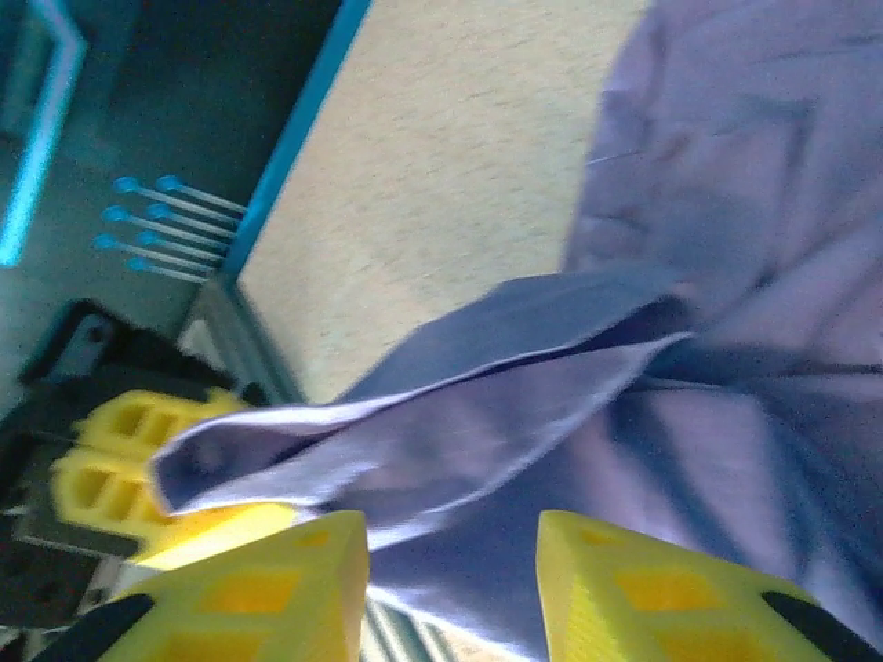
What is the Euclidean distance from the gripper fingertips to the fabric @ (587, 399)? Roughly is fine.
approximately 8 cm

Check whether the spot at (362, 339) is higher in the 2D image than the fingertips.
yes

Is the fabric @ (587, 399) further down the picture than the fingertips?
no

